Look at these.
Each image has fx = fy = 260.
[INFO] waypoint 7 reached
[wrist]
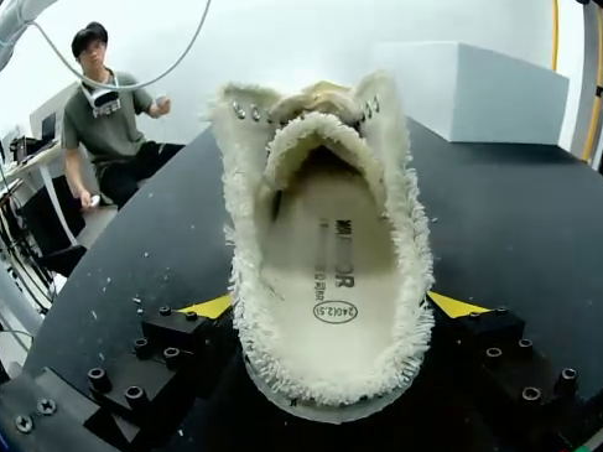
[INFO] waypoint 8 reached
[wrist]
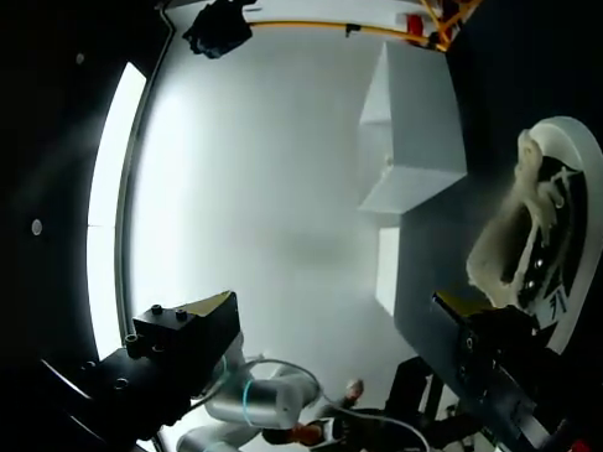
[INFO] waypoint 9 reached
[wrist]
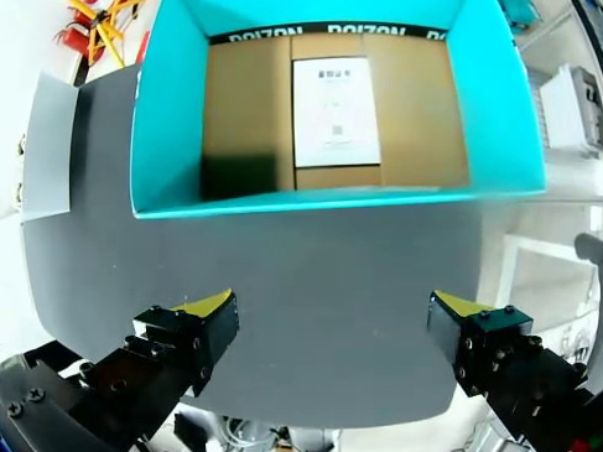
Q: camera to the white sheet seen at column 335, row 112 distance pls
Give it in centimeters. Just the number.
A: 33.2
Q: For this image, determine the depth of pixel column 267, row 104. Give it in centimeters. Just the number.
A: 34.1
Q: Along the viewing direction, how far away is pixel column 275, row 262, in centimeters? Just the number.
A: 36.3
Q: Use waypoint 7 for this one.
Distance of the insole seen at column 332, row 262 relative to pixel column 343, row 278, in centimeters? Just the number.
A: 1.0
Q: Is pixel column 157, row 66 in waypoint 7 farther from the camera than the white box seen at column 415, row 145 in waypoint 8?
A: yes
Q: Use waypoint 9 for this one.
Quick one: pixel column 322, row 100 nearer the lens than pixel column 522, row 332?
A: no
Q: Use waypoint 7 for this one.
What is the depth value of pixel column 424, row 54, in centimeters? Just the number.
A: 31.0
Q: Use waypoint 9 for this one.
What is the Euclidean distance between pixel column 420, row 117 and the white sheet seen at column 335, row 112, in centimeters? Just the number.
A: 12.2
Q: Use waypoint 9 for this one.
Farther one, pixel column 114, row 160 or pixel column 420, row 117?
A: pixel column 114, row 160
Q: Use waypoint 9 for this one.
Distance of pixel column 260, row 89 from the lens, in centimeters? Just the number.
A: 34.0
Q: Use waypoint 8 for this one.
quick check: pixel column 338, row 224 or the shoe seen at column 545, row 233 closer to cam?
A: shoe seen at column 545, row 233
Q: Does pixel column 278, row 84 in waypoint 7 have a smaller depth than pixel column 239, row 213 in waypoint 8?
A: yes
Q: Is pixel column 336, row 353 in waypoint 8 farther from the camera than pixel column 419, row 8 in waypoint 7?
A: yes
